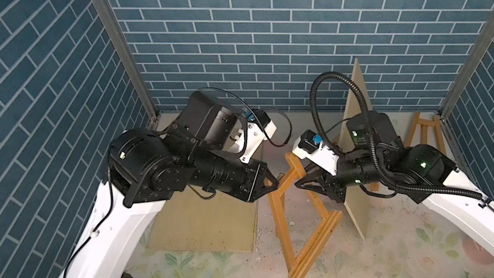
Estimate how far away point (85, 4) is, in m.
0.867
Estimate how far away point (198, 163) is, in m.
0.413
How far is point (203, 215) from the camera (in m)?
0.933
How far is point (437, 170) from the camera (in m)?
0.463
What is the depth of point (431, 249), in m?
0.894
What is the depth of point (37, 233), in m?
0.688
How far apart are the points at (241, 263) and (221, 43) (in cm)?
69.9
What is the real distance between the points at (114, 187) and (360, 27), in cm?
87.7
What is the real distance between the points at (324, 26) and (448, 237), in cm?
75.1
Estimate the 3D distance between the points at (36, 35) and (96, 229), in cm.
58.9
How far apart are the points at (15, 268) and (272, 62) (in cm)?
87.0
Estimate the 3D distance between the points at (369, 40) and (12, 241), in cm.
106.8
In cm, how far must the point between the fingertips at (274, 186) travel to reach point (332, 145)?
13.0
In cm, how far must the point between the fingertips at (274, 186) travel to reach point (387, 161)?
20.3
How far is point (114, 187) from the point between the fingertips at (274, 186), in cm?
27.8
